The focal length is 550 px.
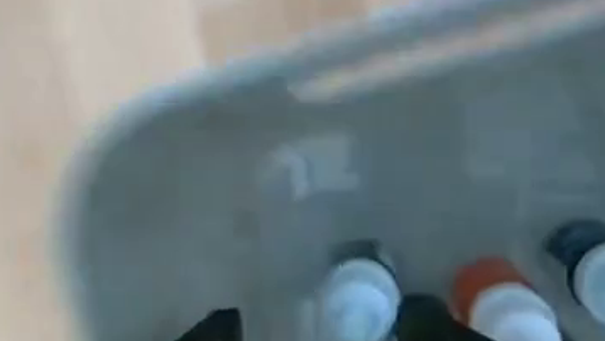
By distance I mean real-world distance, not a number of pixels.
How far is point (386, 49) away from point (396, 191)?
0.038m

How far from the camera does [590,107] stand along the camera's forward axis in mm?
143

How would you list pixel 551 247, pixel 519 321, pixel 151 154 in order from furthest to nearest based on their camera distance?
1. pixel 151 154
2. pixel 551 247
3. pixel 519 321

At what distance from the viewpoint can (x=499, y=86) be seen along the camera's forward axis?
147mm

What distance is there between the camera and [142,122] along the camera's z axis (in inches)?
6.50

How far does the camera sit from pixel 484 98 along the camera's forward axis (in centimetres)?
14.7

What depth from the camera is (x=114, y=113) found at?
0.167 meters

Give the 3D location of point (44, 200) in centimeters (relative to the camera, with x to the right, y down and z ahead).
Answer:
(-8.4, 1.0, 17.2)

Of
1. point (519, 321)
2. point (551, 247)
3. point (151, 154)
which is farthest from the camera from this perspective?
point (151, 154)

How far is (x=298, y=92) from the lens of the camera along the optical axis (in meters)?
0.156

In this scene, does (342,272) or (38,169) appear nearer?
(342,272)

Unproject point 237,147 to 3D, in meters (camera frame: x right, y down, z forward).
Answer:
(-0.019, -0.006, 0.159)

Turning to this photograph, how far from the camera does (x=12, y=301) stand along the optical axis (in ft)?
0.577

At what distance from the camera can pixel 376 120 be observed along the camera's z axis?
152 millimetres

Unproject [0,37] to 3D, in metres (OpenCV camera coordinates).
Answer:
(-0.097, -0.043, 0.173)

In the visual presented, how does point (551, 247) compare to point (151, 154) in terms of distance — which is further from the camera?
point (151, 154)

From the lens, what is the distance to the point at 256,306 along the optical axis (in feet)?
0.520

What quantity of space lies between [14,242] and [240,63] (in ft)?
0.317

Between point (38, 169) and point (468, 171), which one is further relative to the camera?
point (38, 169)

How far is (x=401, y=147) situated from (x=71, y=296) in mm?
114

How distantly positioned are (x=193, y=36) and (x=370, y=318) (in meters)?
0.096

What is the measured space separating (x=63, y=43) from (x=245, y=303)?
9.9 centimetres

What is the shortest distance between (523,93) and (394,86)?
3.2cm
